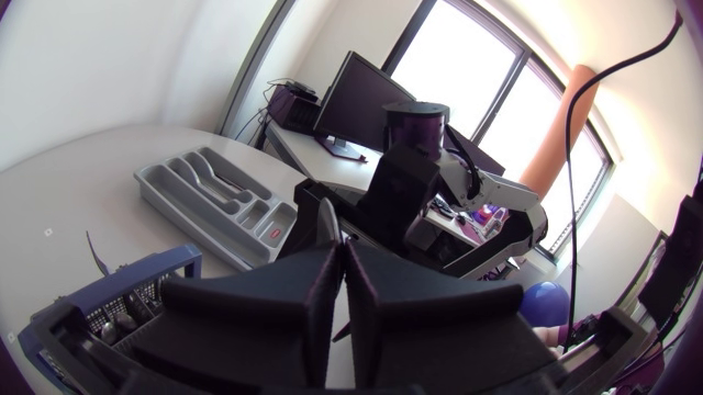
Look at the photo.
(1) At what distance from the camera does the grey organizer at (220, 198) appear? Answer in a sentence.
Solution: That's 0.57 meters.
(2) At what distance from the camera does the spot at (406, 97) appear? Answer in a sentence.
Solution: That's 1.54 meters.
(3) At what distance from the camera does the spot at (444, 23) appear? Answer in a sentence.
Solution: That's 1.89 meters.
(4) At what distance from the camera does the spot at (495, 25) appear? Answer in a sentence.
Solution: That's 1.77 meters.
